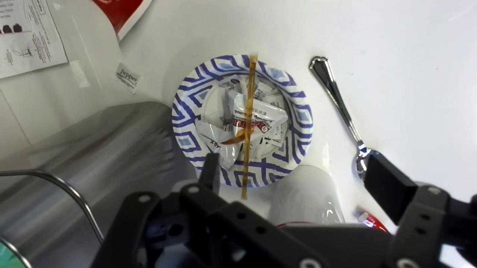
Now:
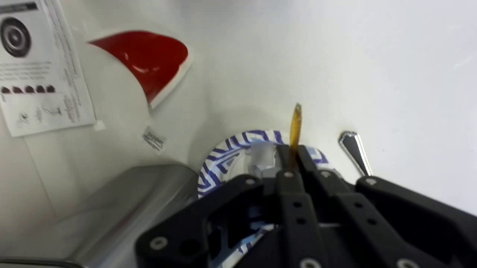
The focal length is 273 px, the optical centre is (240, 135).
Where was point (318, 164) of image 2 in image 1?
[286, 87]
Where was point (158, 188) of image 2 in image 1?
[132, 120]
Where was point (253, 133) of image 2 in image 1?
[221, 59]
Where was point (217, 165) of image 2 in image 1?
[190, 96]
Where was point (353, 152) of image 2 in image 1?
[323, 78]
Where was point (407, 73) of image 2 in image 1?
out of view
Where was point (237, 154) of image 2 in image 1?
[210, 86]
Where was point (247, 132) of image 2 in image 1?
[216, 58]
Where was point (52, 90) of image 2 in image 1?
[19, 29]
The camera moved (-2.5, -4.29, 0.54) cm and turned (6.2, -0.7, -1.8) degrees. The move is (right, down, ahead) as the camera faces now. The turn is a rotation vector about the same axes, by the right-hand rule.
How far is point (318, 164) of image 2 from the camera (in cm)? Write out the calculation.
In image 1: (286, 87)
Lens distortion: small
With the camera's turn undone = (286, 87) rotated by (-6.2, 0.7, 1.8) degrees = (290, 118)
Disparity in y = 118 - 164 = -46 px
Pixels from centre = 118 - 135 = -17 px
Depth = (focal length · move down - pixels from centre · move ahead) / disparity = (273 · (-4.29) - (-17) · 0.54) / (-46) = (-1171.17 - (-9.18)) / (-46) = -1161.99 / (-46) = 25.3 cm
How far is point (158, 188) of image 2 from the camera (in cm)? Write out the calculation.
In image 1: (132, 120)
Lens distortion: small
With the camera's turn undone = (132, 120) rotated by (-6.2, 0.7, 1.8) degrees = (136, 146)
Disparity in y = 146 - 188 = -42 px
Pixels from centre = 146 - 135 = 11 px
Depth = (focal length · move down - pixels from centre · move ahead) / disparity = (273 · (-4.29) - 11 · 0.54) / (-42) = (-1171.17 - 5.94) / (-42) = -1177.11 / (-42) = 28.0 cm
